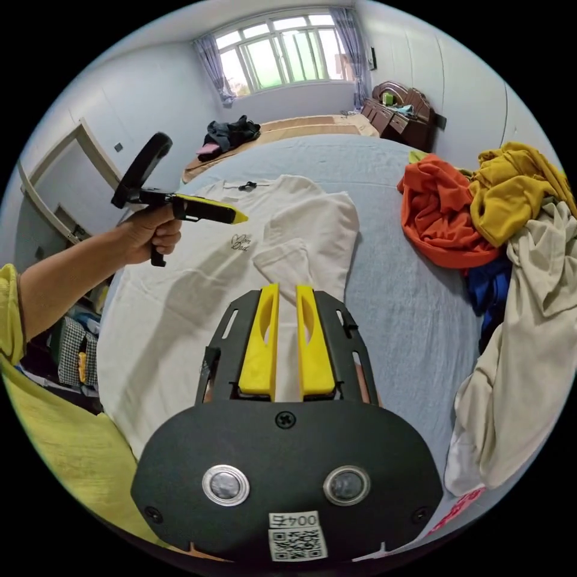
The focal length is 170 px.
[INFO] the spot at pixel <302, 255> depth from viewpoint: 25.6 cm
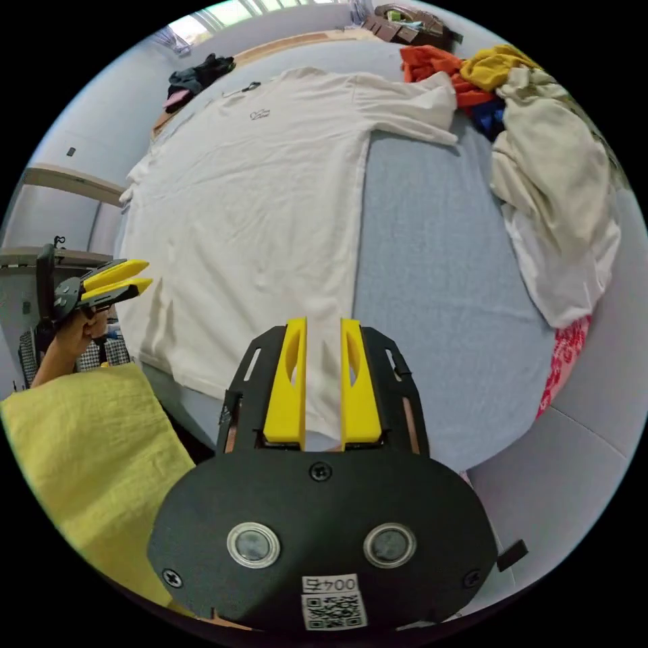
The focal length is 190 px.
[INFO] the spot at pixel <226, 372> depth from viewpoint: 25.6 cm
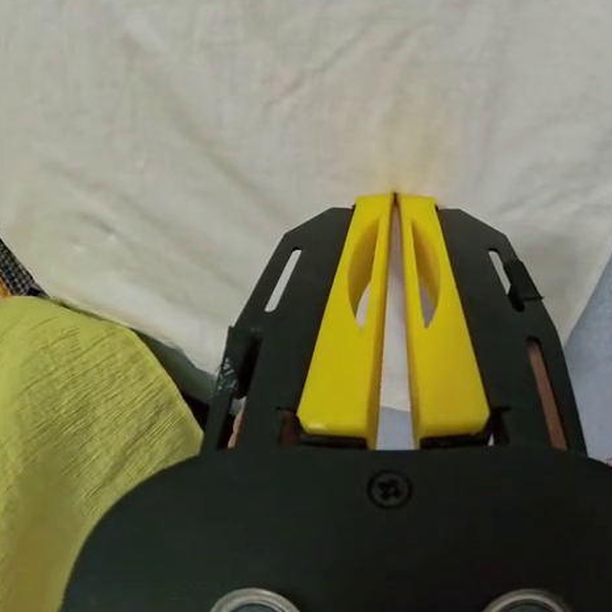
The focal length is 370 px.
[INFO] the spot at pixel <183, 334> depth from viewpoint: 32.9 cm
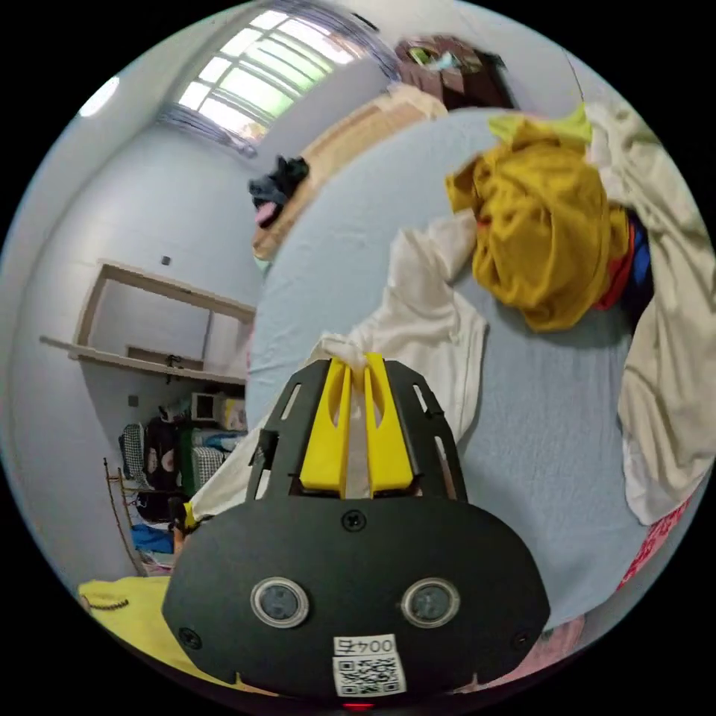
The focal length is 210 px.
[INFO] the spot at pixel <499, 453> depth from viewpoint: 22.6 cm
